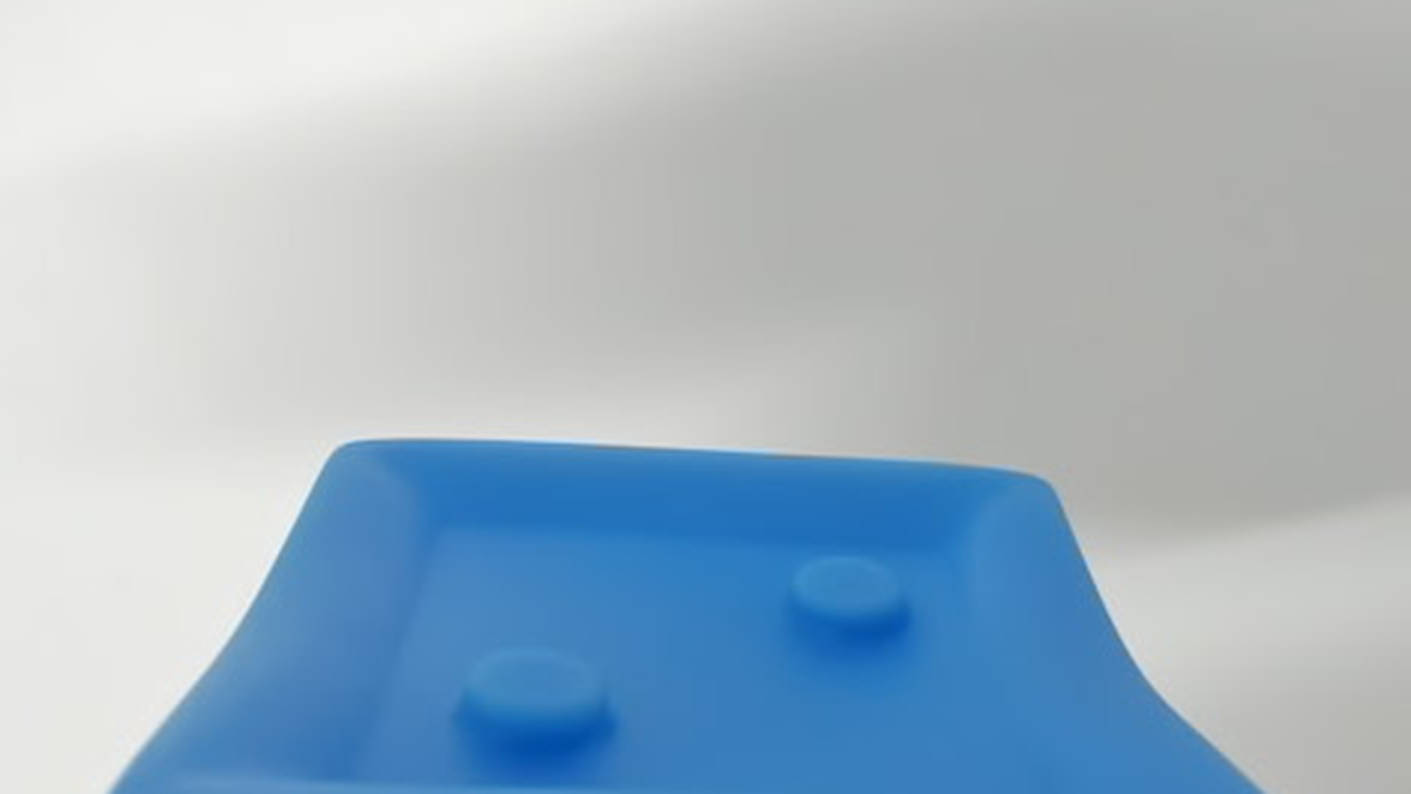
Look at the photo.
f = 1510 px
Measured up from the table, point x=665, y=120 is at 0.0 centimetres.
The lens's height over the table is 19.7 centimetres.
